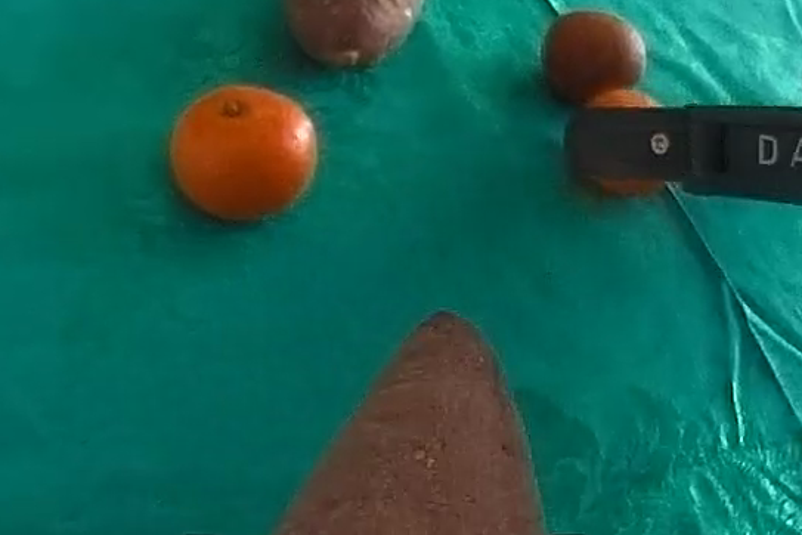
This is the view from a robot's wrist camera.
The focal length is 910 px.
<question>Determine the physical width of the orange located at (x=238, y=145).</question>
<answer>Around 3.4cm across.</answer>
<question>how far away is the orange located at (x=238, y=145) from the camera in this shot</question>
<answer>The depth is 20.0cm.</answer>
